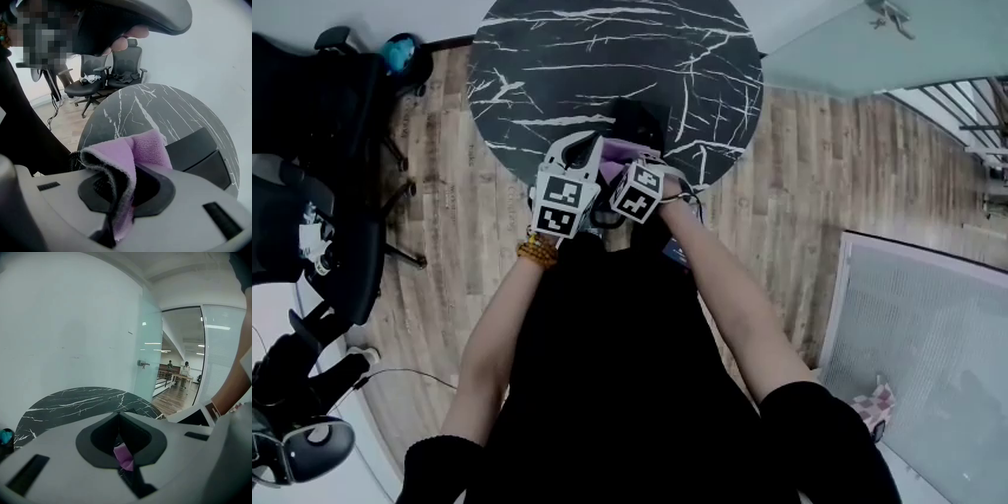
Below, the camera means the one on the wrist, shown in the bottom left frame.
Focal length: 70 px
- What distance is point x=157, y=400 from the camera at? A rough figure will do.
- Around 2.3 m.
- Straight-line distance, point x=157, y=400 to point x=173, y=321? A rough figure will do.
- Around 2.8 m.
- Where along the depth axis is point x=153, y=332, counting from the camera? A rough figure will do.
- Around 1.2 m.
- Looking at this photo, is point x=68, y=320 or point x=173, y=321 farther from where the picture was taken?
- Point x=173, y=321.
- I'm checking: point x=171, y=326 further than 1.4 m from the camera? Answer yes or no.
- Yes.
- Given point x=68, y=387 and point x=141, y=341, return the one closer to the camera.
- Point x=68, y=387.
